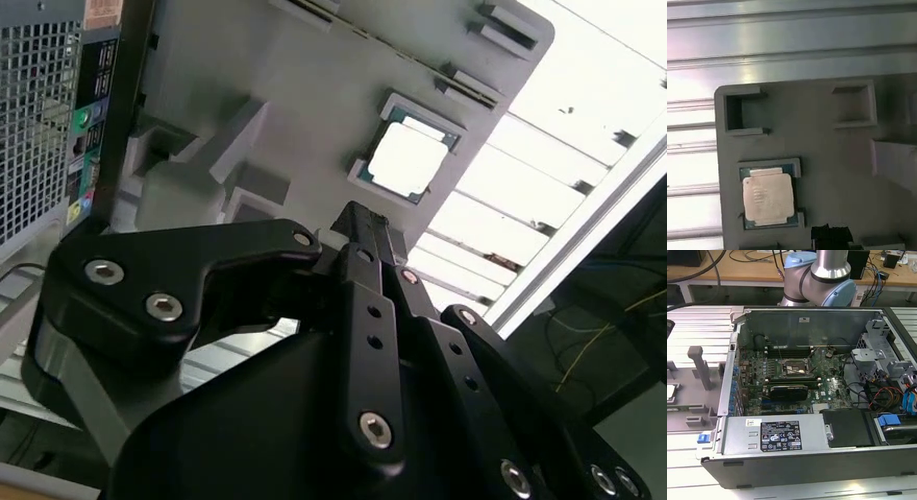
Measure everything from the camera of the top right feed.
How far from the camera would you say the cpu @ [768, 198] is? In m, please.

0.289m

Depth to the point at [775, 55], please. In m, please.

0.312m

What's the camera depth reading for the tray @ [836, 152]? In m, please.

0.302m

